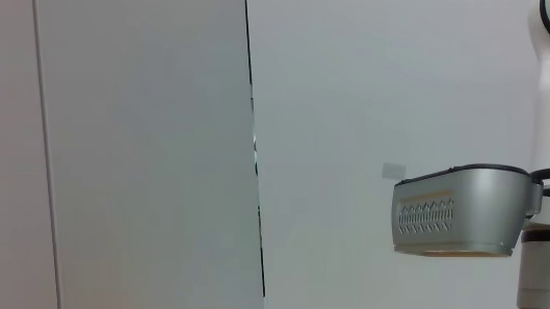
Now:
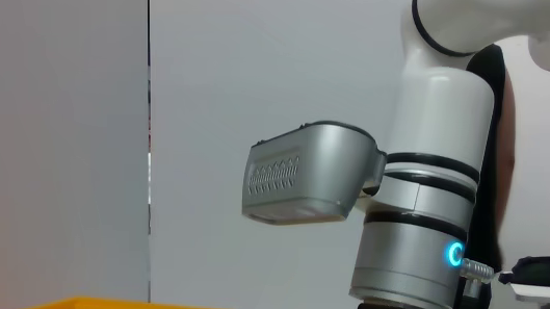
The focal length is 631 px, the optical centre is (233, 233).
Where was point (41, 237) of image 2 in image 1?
[163, 257]
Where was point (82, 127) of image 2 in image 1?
[194, 147]
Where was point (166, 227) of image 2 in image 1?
[279, 239]
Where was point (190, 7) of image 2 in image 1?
[290, 19]
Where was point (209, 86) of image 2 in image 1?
[313, 95]
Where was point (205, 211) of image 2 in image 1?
[317, 220]
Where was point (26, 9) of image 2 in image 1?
[138, 41]
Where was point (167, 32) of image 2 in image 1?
[269, 46]
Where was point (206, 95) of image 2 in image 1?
[311, 104]
